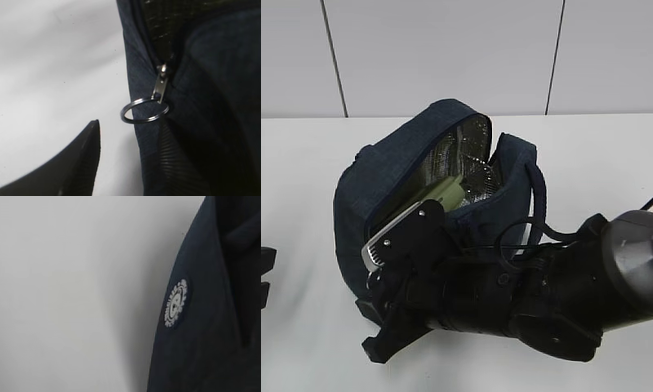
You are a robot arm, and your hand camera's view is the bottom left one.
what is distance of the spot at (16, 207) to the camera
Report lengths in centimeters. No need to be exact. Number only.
40

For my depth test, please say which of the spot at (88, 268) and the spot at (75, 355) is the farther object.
spot at (88, 268)

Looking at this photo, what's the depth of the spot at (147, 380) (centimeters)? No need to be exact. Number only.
28

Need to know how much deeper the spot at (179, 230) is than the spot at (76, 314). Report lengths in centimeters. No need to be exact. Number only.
10

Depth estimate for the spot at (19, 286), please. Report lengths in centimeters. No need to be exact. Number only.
33

